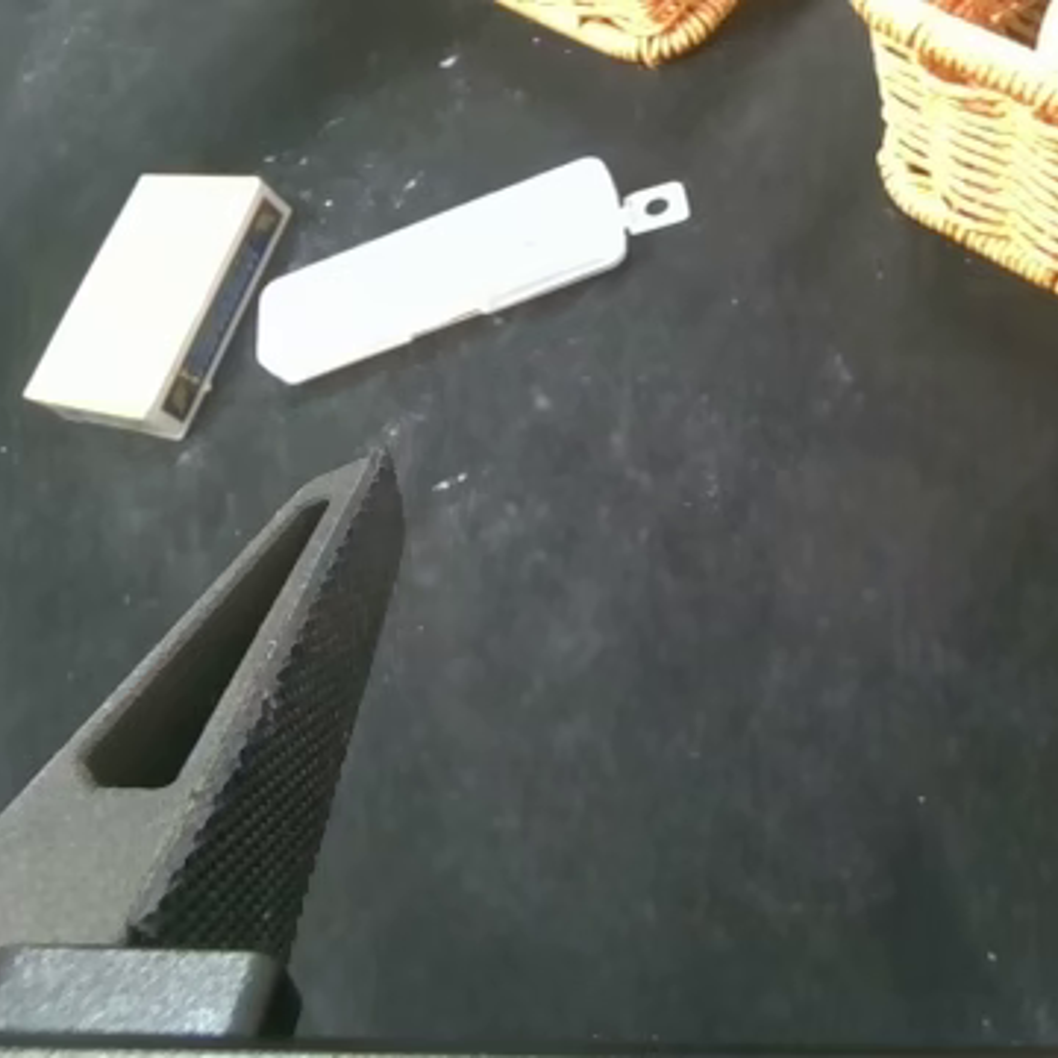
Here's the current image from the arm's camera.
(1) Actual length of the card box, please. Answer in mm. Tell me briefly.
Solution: My estimate is 99 millimetres.
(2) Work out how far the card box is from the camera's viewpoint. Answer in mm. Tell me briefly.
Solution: Maybe 331 millimetres.
